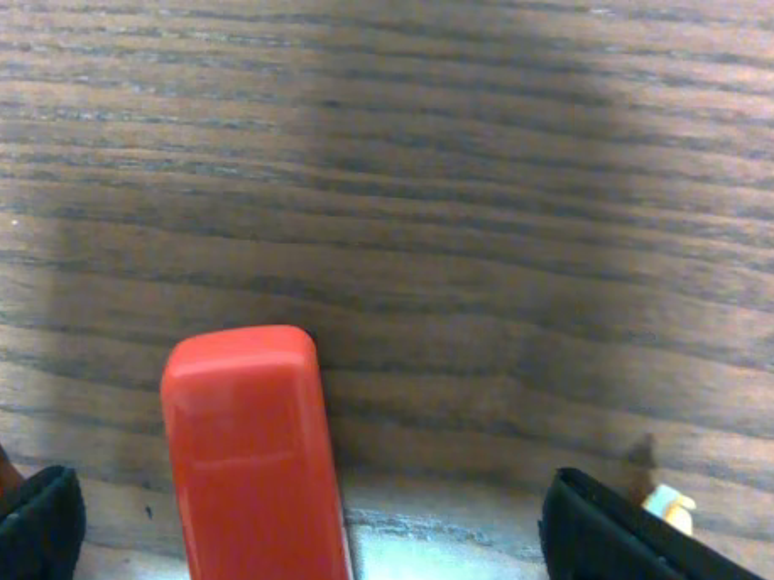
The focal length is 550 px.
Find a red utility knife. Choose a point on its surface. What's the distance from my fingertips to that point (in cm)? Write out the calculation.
Where the fingertips would meet: at (303, 500), depth ≈ 9.5 cm
Red utility knife: at (242, 389), depth ≈ 6.5 cm
Forward = object depth - fingertip depth = 6.5 - 9.5 = -3.0 cm
Right of the fingertips ≈ -0.7 cm
Down from the fingertips ≈ -2.4 cm
Distance = √(forward² + right² + down²) = √((-3.0)² + (-0.7)² + (-2.4)²) = 3.9 cm
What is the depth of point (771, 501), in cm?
10.3
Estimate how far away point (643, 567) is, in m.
0.07
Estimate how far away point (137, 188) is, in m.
0.11
